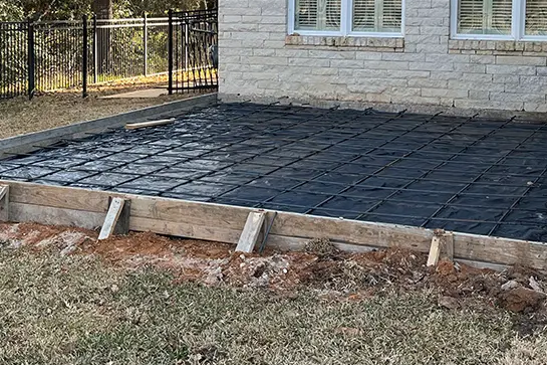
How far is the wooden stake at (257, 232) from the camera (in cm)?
546.1
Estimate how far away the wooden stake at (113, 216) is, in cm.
593.0
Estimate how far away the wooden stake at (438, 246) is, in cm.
498.4
